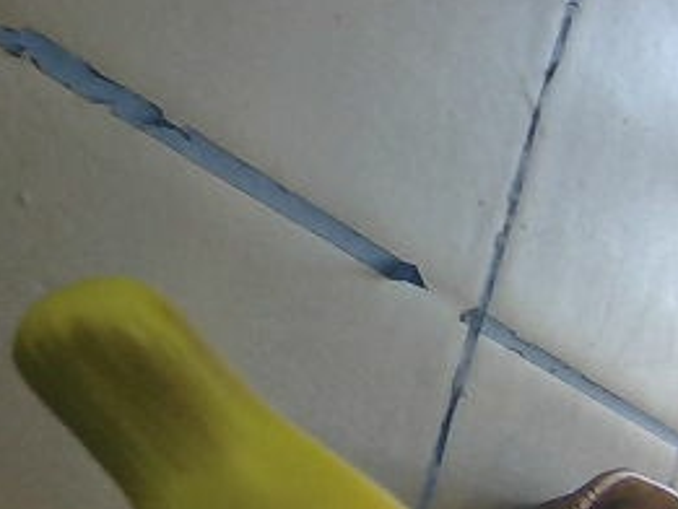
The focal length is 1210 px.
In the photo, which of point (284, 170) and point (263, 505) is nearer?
point (263, 505)

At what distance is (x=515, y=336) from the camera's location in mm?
661

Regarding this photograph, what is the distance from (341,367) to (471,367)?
0.13 meters

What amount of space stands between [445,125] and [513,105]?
0.216ft

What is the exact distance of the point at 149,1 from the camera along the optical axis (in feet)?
1.25

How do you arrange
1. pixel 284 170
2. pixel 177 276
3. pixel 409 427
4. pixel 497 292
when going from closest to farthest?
pixel 177 276
pixel 284 170
pixel 409 427
pixel 497 292

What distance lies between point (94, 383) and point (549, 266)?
564 millimetres

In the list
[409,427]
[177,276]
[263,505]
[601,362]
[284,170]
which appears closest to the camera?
[263,505]

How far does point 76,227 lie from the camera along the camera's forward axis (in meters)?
0.37

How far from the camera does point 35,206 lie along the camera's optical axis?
35.7 centimetres

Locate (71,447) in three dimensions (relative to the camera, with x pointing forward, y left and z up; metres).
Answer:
(0.392, 0.087, -0.063)

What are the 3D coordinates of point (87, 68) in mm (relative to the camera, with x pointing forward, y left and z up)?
(364, 77, 57)

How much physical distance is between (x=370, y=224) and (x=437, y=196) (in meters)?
0.06

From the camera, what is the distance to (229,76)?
421 mm

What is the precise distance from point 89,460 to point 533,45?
0.33 metres

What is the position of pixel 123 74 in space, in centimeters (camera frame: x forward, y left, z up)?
(37.8, 6.8, 5.7)

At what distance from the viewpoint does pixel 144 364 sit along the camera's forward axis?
138 millimetres

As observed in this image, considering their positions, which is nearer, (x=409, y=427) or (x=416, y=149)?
(x=416, y=149)

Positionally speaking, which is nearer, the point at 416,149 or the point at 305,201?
the point at 305,201

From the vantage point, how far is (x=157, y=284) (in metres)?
0.41

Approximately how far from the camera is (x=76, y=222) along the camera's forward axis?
373 millimetres

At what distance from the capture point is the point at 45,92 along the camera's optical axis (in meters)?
0.35

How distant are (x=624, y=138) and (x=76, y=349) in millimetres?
642
